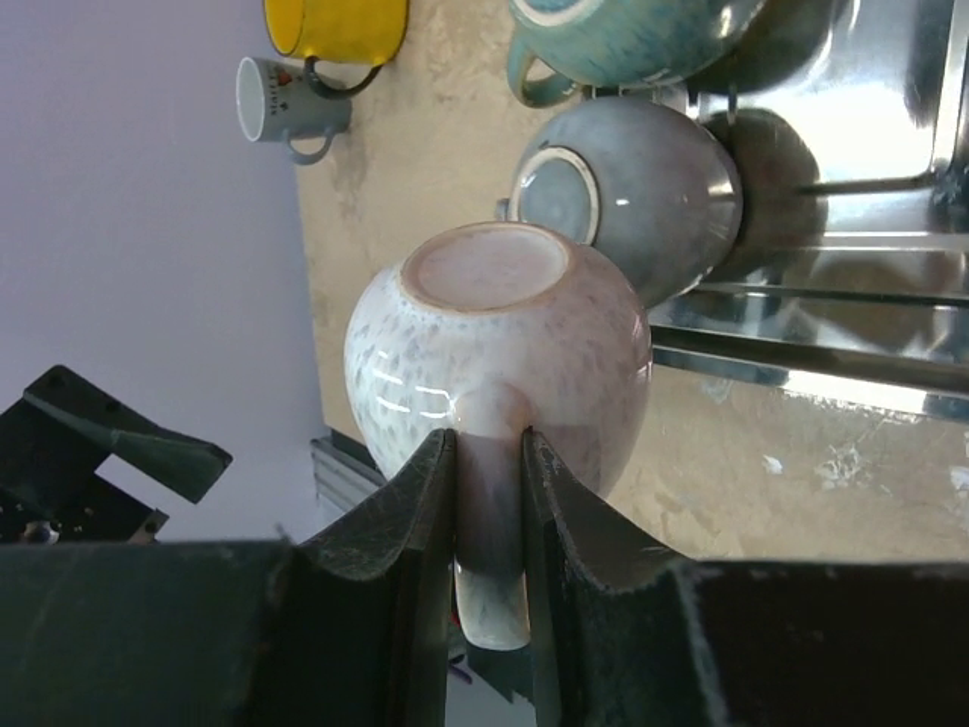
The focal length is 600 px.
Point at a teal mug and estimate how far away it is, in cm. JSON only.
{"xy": [597, 44], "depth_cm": 23.3}
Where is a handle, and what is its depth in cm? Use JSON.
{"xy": [547, 91], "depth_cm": 32.0}
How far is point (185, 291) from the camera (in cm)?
67.1
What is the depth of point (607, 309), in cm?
15.6
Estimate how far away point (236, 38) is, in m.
0.662
